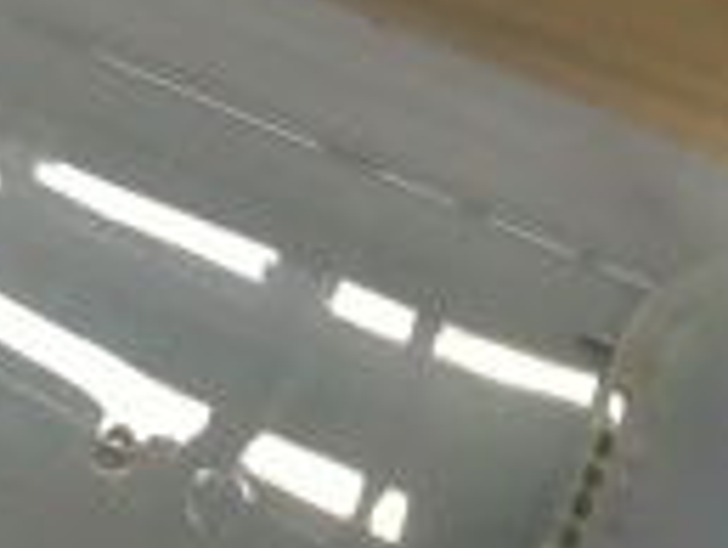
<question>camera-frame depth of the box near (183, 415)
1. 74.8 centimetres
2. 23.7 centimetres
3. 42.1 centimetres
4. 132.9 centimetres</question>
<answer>2</answer>
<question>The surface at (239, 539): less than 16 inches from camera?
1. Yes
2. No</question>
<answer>1</answer>
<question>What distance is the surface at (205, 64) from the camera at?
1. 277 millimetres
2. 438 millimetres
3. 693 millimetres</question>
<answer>1</answer>
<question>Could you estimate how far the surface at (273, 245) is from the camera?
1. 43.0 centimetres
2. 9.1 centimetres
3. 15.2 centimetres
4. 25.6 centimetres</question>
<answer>4</answer>
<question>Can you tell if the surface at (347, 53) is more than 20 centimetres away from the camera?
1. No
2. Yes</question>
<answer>2</answer>
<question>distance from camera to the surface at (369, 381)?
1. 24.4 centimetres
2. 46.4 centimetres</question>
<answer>1</answer>
